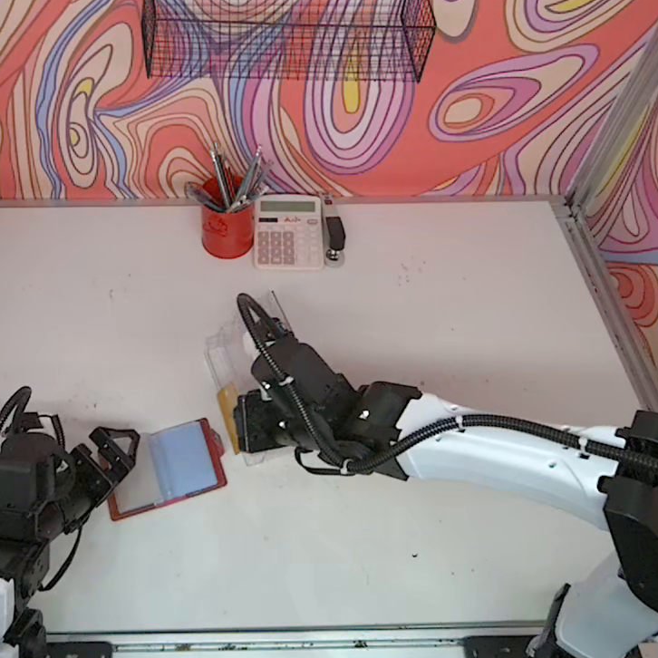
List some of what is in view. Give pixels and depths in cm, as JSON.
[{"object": "red pen cup", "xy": [225, 235], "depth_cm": 111.0}, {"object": "white pink calculator", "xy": [288, 230], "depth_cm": 117.6}, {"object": "black stapler", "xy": [335, 235], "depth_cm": 113.2}]
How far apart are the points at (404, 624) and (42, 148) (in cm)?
93.0
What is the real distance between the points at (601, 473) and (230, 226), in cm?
72.4
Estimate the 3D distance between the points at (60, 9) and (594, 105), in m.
0.90
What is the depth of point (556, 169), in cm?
125.3
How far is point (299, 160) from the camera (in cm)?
123.1
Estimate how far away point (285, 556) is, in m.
0.84
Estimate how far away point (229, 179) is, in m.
1.11
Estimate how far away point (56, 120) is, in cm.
114.8
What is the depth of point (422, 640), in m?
0.78
